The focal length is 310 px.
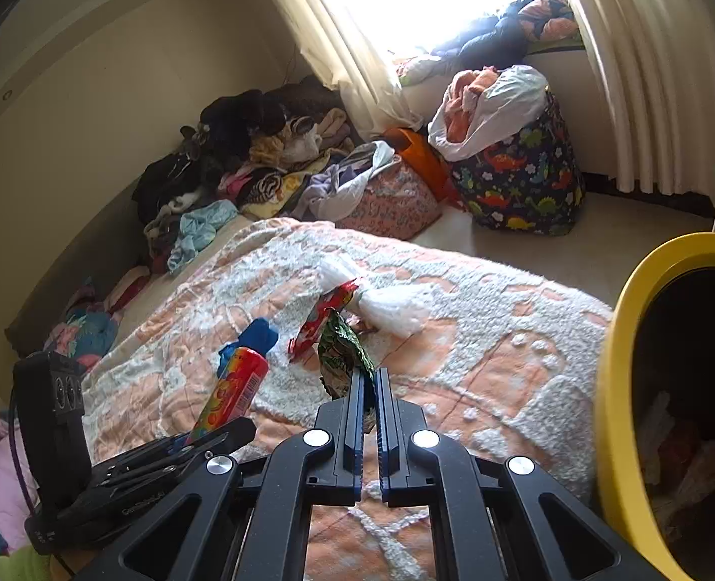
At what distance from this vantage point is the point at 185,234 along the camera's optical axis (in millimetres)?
1251

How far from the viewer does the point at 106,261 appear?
1632 millimetres

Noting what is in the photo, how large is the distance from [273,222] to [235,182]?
0.99 meters

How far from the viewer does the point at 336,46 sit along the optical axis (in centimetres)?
125.7

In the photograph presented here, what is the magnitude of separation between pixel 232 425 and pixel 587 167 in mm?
1393

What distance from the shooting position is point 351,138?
5.494 ft

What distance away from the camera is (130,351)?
588 millimetres

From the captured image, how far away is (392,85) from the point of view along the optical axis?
1354 mm

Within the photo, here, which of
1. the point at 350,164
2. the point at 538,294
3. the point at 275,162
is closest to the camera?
the point at 538,294

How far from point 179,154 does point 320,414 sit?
2.10m

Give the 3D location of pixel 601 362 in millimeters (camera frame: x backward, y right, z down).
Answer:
(-124, 132, 38)

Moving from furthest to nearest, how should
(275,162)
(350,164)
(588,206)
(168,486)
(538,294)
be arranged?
(275,162), (350,164), (588,206), (538,294), (168,486)

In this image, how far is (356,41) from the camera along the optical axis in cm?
119.7

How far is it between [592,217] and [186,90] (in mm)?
2704

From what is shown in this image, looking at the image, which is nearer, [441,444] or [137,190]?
[441,444]

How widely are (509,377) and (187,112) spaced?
8.437 feet

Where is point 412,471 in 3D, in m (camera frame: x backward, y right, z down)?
(-0.069, 0.014, 0.047)

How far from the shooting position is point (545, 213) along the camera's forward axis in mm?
902

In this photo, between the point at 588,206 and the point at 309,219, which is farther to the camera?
the point at 309,219

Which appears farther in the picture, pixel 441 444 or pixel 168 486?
pixel 168 486

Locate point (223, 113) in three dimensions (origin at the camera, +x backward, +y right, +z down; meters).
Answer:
(-1.421, -0.768, -1.008)

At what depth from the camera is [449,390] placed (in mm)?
199

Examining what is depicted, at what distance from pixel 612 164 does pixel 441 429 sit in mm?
1262
